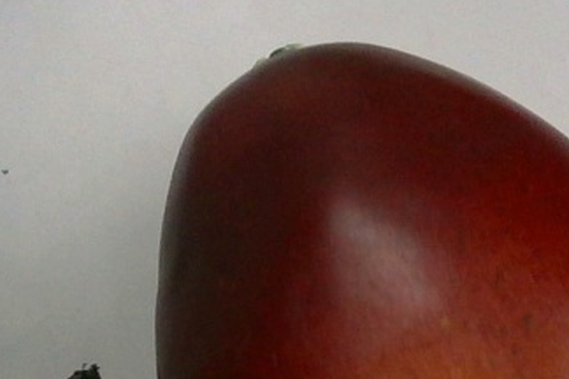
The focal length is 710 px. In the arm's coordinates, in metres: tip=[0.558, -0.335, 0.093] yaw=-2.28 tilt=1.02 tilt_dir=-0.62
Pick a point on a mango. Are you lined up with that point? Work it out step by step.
Mango: pixel (418, 343)
Going straight down, the gripper lands at: (389, 376)
Offset right in the image: about 0.006 m
Offset up in the image: about -0.007 m, ignoring height (the point only appears above the landing spot because of the viewpoint)
Image right, in the arm's axes = (cos(yaw), sin(yaw)) = (cos(-2.28), sin(-2.28)) = (-0.651, -0.759)
Image up, in the arm's axes = (-sin(yaw), cos(yaw)) = (0.759, -0.651)
Move = offset right * image right + offset up * image up = 0.006 * (-0.651, -0.759) + (-0.007) * (0.759, -0.651) = (-0.009, 0.000) m
Goal = tip + move = (0.558, -0.335) + (-0.009, 0.000) = (0.549, -0.335) m
Length of the move = sqrt((-0.009)^2 + 0.000^2) = 0.009 m
Lined up (within 0.02 m)? 0.009 < 0.02, so yes
